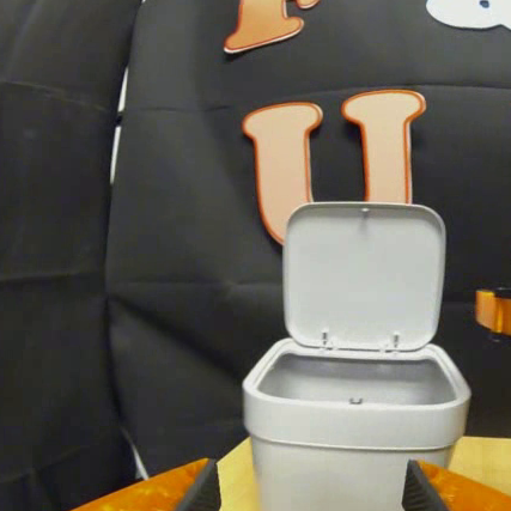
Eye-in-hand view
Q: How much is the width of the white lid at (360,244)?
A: 22.9 centimetres.
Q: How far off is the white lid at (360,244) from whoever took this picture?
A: 52.7 centimetres.
